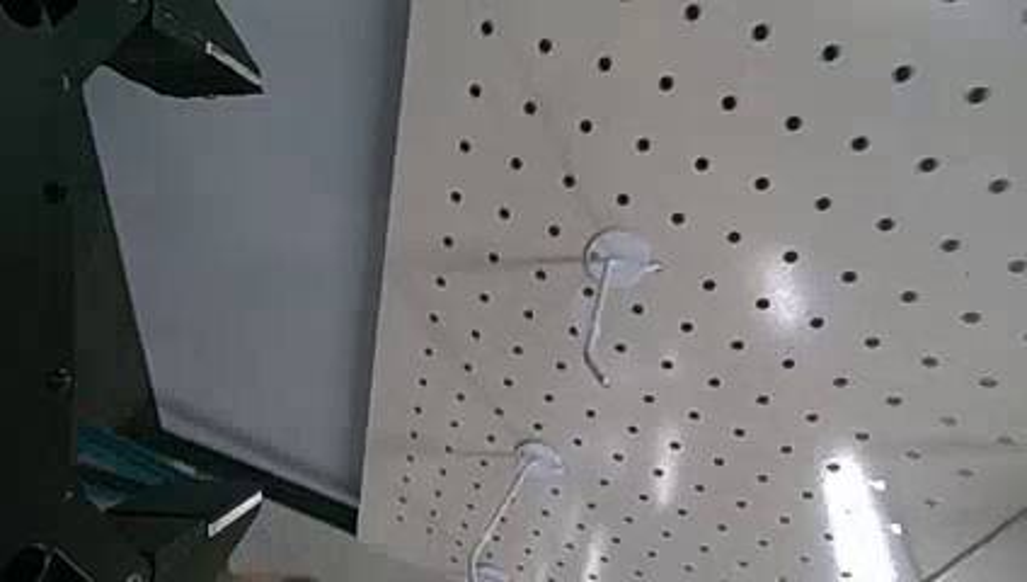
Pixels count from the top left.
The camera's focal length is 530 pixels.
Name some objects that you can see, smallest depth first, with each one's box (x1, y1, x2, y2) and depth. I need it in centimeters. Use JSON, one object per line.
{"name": "white pegboard", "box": [361, 0, 1027, 582], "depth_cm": 26.5}
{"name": "white pegboard hook", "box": [584, 228, 664, 388], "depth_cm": 28.1}
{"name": "white pegboard hook", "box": [467, 439, 567, 582], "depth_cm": 37.7}

